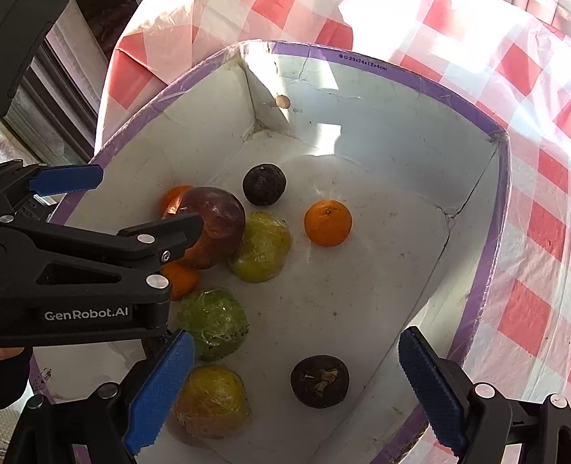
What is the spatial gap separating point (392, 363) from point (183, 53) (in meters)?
0.30

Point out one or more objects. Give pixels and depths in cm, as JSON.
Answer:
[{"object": "dark fruit", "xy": [319, 381], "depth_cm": 17.7}]

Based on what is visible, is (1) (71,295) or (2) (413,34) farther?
(2) (413,34)

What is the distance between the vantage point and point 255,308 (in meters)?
0.23

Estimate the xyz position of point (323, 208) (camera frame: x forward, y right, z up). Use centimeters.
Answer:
(22.6, 3.0, 1.9)

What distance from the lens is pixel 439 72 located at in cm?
29.9

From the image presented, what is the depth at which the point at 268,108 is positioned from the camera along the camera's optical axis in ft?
0.95

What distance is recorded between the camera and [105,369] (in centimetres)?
21.9

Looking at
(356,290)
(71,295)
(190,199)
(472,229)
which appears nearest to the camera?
(71,295)

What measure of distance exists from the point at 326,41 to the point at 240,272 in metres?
0.32

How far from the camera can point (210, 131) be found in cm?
26.7

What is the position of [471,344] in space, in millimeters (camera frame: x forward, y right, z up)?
(93, 76, -44)

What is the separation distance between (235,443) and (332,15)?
48.9 cm

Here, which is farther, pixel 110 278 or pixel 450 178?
pixel 450 178

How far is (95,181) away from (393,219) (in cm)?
24.8

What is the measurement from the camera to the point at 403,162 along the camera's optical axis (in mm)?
239

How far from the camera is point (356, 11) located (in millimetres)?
294

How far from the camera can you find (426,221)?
241 mm
